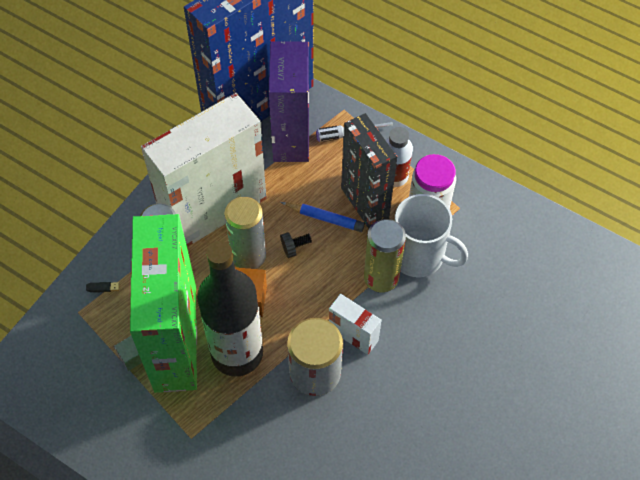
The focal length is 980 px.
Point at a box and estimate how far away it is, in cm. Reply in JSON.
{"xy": [207, 165], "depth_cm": 136.4}
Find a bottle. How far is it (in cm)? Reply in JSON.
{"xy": [230, 314], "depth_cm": 122.8}
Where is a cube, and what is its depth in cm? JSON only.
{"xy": [128, 353], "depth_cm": 137.9}
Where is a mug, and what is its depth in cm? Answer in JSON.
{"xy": [426, 226], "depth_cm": 149.3}
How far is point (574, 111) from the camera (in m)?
2.409
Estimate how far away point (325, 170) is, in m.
1.570
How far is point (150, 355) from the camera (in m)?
1.267
